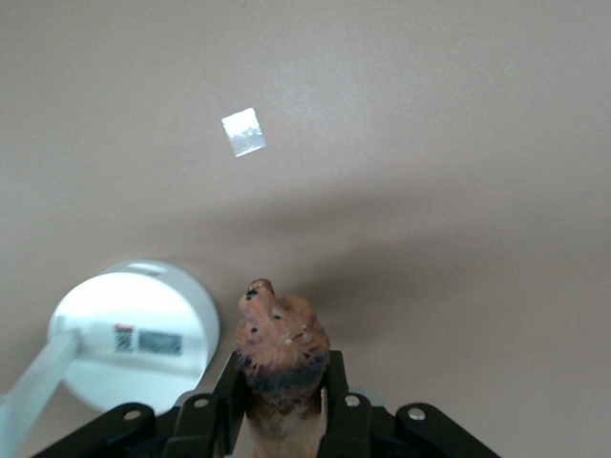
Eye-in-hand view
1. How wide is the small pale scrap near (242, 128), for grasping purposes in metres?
0.026 m.
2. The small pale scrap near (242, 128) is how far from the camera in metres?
0.275 m.
